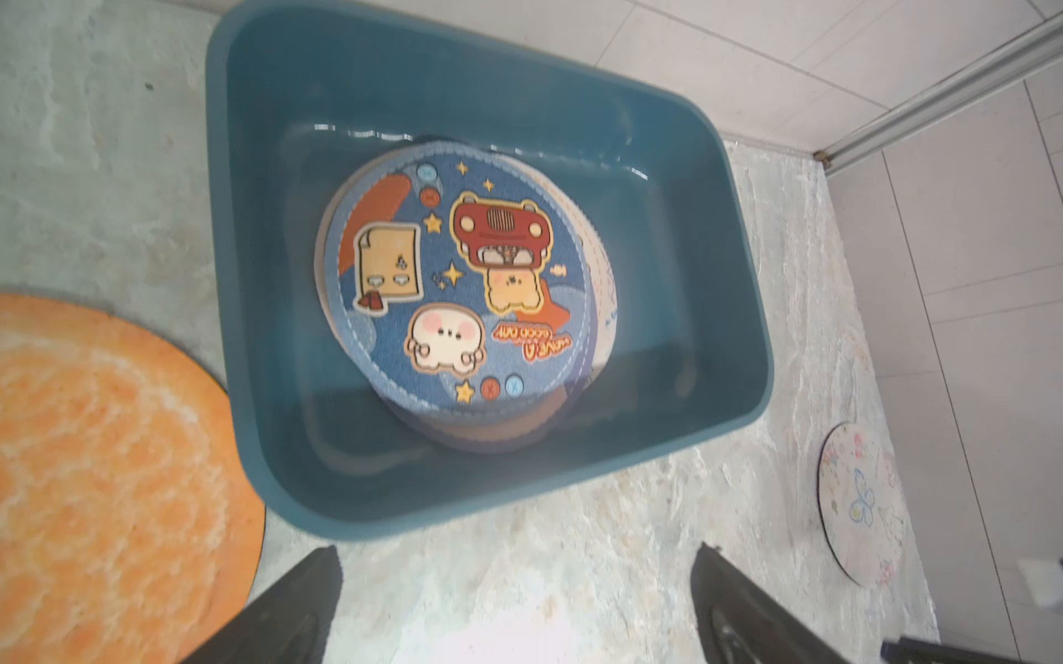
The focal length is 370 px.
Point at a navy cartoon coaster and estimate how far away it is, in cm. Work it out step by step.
Position in the image: (467, 328)
Opposite edges: (424, 145), (487, 422)
Span in the image = √((487 − 424)² + (422 − 145)²) = 284 px
Real span ≈ 17.9 cm
Depth = focal length × real span ÷ span in the image = 370 × 17.9 ÷ 284 = 23.3 cm
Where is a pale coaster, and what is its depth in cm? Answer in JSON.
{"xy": [861, 499], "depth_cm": 43.4}
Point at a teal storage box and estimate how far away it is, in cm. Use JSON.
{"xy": [338, 81], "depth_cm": 22.2}
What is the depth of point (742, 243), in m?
0.295
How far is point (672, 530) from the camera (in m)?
0.309
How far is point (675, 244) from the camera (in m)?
0.344
